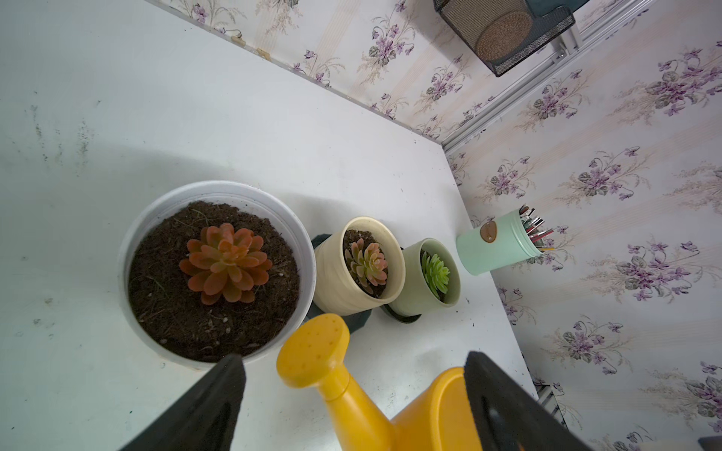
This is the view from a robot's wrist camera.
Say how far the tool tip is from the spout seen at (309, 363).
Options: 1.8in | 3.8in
1.8in
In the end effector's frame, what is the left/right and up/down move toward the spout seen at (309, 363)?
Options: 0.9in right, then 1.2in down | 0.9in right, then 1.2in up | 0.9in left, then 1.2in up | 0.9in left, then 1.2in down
0.9in left, then 1.2in down
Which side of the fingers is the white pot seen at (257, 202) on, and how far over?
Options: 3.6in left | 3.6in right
3.6in left
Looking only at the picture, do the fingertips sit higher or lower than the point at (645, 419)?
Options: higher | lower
higher
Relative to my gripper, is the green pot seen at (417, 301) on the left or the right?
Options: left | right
right
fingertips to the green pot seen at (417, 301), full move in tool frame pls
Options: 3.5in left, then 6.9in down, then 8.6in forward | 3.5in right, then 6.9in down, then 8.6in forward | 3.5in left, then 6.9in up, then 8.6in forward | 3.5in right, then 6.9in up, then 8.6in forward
3.5in right, then 6.9in down, then 8.6in forward
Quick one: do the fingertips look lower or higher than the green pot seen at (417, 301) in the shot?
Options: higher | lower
lower
